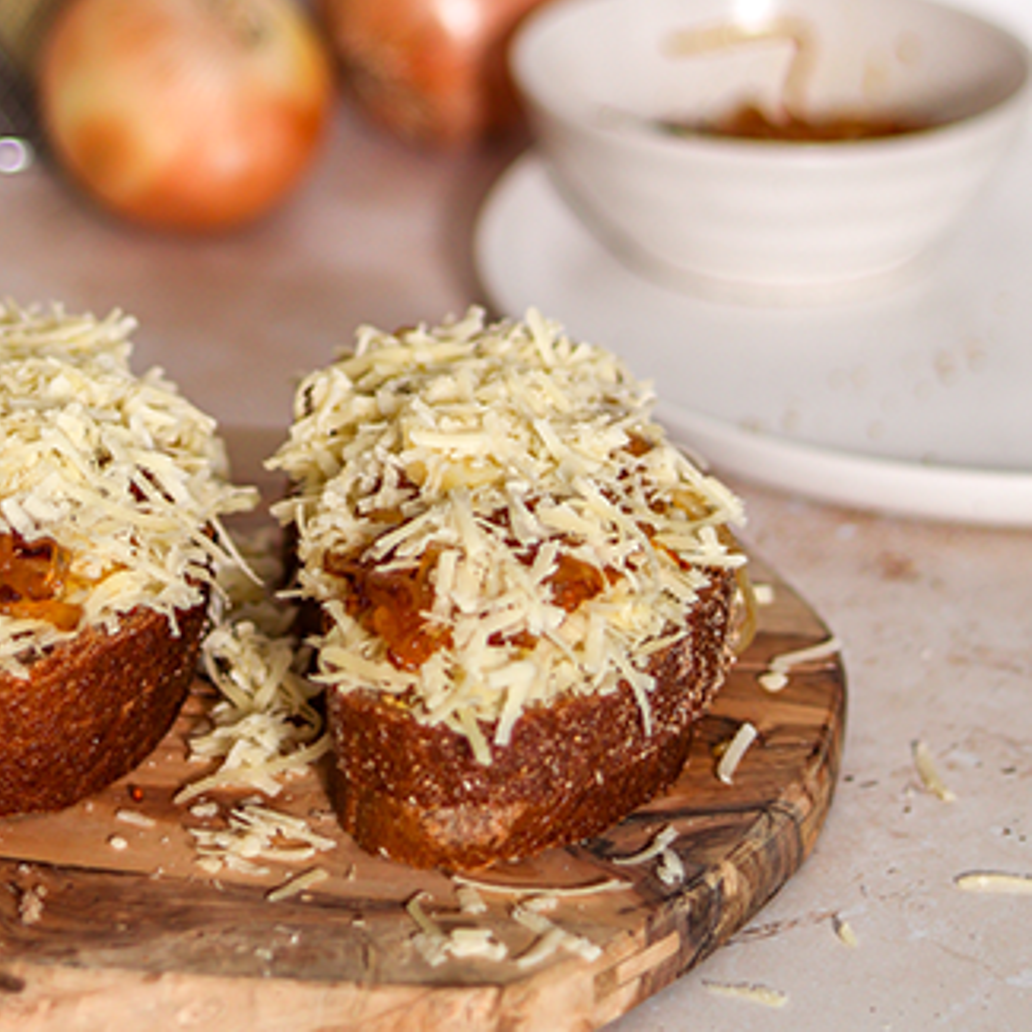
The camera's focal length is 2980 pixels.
[INFO] the whole onion at column 185, row 90 camera distance: 723 mm
[INFO] the open-faced sandwich at column 503, row 585 camera distance: 506 mm
[INFO] the surface at column 881, row 738 camera distance: 560 mm
[INFO] the surface at column 236, row 109 camera distance: 726 mm
[INFO] the surface at column 468, row 33 camera distance: 762 mm
[INFO] the surface at column 30, row 217 camera distance: 764 mm
[INFO] Euclidean distance the whole onion at column 185, row 90 to the open-faced sandwich at column 503, row 585: 243 mm
